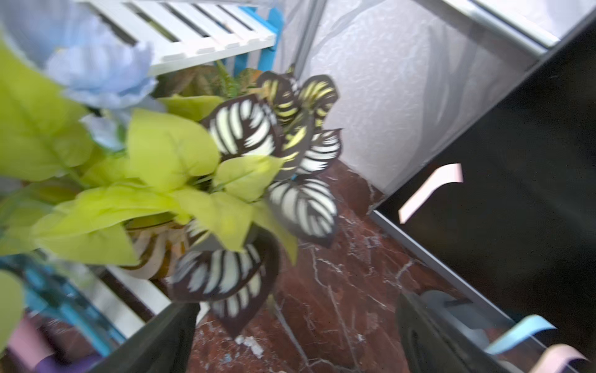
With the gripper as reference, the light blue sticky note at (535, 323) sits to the right.
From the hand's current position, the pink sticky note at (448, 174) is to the right.
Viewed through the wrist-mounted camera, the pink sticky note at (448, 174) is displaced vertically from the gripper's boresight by 0.004 m up.
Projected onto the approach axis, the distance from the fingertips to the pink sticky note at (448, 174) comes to 0.126 m.
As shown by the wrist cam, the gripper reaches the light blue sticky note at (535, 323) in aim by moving down.
